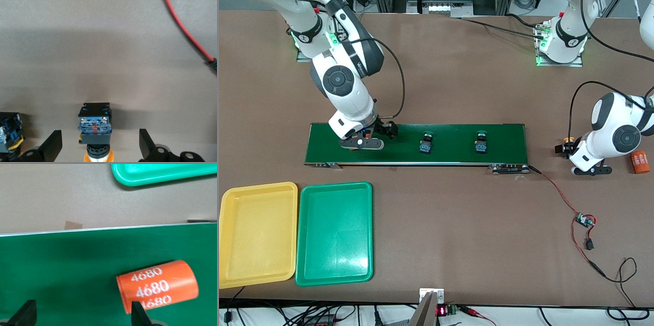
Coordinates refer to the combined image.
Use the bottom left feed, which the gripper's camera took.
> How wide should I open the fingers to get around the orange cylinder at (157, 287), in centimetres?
4.4 cm
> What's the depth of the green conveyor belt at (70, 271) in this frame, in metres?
0.210 m
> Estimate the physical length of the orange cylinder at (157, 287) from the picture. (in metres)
0.084 m
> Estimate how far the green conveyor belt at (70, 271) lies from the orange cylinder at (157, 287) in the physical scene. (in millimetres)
107 mm
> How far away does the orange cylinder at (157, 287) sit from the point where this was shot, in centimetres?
17.8 cm
